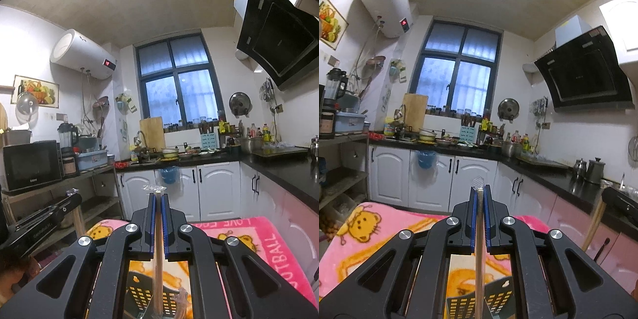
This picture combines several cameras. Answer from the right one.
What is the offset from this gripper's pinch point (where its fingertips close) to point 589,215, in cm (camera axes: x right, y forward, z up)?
(43.6, 31.4, -19.0)

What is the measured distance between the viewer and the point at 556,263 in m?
0.048

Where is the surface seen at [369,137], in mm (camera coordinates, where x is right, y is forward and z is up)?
(-968, 1082, 195)

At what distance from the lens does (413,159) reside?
1.252 meters

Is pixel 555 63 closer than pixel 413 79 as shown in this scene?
Yes

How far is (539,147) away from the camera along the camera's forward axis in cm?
167.1

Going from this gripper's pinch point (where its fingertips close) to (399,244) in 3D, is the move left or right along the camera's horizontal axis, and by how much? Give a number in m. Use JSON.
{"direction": "left", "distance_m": 0.037}

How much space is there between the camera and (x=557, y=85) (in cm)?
117.0

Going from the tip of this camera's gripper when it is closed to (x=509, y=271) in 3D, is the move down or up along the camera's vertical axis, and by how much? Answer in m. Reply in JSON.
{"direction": "down", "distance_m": 0.276}

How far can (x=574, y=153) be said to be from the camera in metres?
1.158

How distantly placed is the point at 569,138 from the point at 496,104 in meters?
1.049

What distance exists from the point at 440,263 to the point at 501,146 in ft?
5.096

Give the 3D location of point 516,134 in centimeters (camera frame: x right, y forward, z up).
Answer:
(42.8, 164.5, 27.8)

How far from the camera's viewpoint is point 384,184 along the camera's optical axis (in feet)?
4.037

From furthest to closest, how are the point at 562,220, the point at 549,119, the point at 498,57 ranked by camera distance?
the point at 498,57, the point at 549,119, the point at 562,220

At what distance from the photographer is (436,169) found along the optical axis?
131.7cm

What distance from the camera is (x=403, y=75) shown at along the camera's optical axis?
5.022 feet

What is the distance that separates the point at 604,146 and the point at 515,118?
1.283 meters

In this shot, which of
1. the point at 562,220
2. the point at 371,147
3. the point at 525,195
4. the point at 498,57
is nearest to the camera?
the point at 562,220

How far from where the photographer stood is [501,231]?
0.073 metres

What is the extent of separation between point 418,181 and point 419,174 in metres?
0.065

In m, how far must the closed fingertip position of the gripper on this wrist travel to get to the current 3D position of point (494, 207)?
0.043

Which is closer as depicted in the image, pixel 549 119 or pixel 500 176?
pixel 500 176

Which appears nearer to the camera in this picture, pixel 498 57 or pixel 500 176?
pixel 500 176

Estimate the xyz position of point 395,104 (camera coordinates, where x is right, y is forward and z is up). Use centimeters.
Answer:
(-103.5, 159.1, 68.2)

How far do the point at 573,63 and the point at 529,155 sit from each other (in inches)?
40.52

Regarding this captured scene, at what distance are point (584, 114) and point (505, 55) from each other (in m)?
1.459
